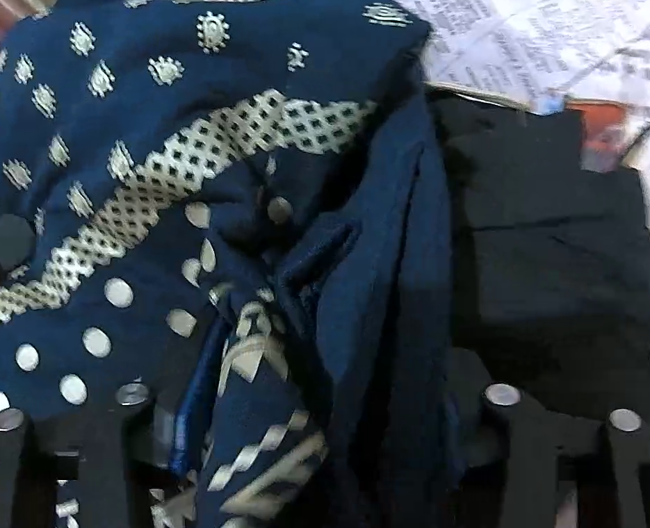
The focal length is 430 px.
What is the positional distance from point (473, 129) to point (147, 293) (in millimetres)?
139

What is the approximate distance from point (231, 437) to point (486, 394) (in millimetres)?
51

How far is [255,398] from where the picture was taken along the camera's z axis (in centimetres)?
8.6

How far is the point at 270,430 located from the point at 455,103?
5.96 inches

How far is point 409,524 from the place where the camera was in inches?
3.36

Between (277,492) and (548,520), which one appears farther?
(277,492)

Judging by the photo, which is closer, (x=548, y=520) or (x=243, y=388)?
(x=548, y=520)

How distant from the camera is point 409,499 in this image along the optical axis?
8.6 centimetres

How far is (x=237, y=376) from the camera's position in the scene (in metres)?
0.09

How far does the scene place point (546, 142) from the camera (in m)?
0.14

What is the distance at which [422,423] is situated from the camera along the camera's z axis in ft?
0.29

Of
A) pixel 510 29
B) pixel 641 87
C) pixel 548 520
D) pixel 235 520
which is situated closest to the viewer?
pixel 548 520

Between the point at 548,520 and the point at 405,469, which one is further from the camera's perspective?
the point at 405,469

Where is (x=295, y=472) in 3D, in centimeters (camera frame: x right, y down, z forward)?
(-0.6, 4.3, 7.9)

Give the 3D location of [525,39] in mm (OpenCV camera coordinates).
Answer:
(93, -99, 161)

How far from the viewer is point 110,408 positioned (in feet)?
0.24

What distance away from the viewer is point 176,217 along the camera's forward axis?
0.14 meters

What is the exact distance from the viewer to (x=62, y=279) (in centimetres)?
14.0

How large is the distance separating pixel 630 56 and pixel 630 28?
15 millimetres

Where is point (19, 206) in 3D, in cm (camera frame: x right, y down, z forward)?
(-12.7, -2.0, 14.4)

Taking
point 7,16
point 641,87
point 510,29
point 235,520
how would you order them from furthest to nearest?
point 7,16 → point 510,29 → point 641,87 → point 235,520

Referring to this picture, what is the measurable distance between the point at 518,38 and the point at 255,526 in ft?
0.67

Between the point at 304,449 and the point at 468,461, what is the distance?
0.03m
